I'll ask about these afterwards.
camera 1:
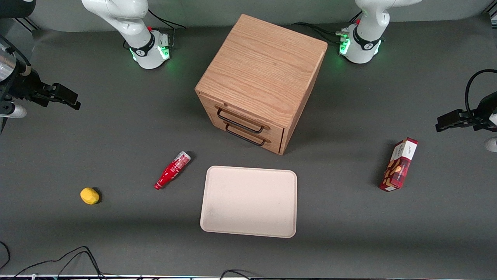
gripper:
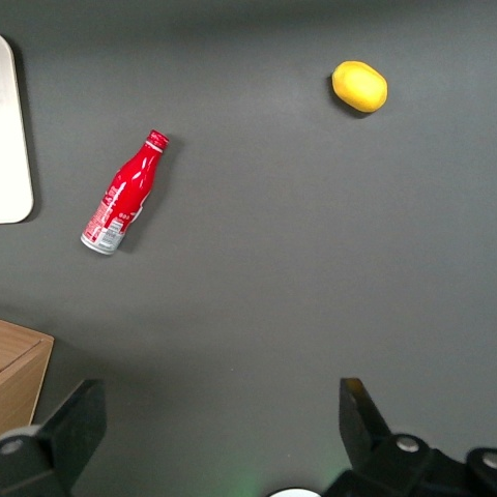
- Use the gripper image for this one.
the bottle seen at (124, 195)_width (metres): 0.051
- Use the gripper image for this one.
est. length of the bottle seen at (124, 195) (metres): 0.187
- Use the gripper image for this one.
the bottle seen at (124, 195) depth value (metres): 0.544
